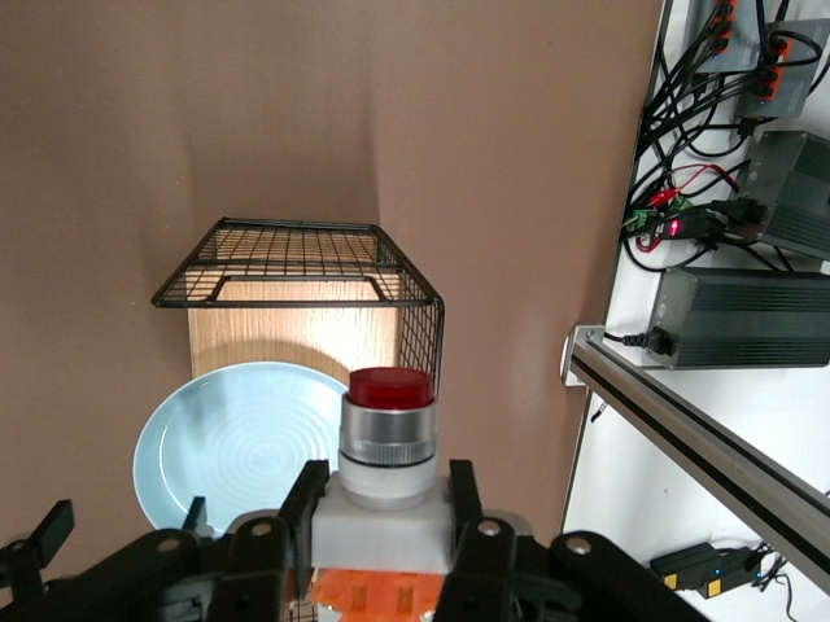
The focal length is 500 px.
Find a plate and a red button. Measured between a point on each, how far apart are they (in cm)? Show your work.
Plate: pixel (231, 439), depth ~ 38.7 cm
Red button: pixel (376, 388), depth ~ 13.5 cm
Difference across the image ~ 15.4 cm
Depth difference = 38.7 - 13.5 = 25.2 cm
Total distance = sqrt(difference across the image**2 + depth difference**2) = sqrt(15.4**2 + 25.2**2) = 29.5 cm
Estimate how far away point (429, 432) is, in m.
0.138
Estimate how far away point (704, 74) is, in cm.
53.3
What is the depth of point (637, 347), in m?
0.633
